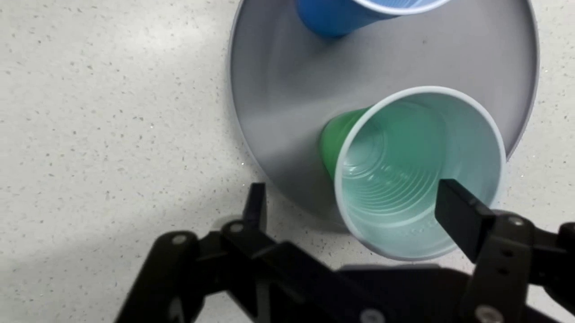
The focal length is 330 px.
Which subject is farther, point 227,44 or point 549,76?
point 549,76

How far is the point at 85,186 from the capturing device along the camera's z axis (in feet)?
0.851

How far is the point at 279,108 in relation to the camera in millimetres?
269

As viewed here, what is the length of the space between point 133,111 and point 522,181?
358mm

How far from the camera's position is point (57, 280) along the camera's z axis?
26.7cm

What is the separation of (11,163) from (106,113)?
8.0cm

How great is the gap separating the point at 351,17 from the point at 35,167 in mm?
255

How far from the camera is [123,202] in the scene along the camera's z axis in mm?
266

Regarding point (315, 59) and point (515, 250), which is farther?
point (315, 59)

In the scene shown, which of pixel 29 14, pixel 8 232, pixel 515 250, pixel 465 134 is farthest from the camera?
pixel 8 232

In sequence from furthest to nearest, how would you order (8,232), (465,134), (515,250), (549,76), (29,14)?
(549,76) → (8,232) → (29,14) → (465,134) → (515,250)

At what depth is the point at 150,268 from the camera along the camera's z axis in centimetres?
9.2

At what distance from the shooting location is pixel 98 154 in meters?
0.257

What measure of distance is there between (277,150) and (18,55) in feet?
0.664

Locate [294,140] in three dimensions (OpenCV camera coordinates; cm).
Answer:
(0.3, -1.4, 27.5)

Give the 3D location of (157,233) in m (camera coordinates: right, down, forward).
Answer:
(-0.111, 0.063, 0.273)

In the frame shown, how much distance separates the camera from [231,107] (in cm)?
26.6

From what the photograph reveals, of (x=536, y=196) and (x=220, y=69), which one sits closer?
(x=220, y=69)

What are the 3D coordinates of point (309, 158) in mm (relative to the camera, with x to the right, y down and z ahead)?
(16, 1, 278)

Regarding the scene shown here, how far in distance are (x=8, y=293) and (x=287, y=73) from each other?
0.936 ft

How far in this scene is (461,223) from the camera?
14.0 cm

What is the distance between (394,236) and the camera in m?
0.195

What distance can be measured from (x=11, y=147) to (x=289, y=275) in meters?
0.269
